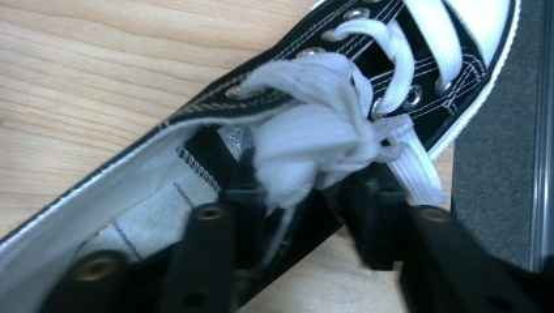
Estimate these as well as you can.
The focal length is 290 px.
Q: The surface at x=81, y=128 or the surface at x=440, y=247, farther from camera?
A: surface at x=81, y=128
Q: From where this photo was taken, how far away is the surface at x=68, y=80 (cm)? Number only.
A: 14.9
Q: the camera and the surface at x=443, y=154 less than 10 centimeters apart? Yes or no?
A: no
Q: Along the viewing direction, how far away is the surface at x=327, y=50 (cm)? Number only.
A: 11.5
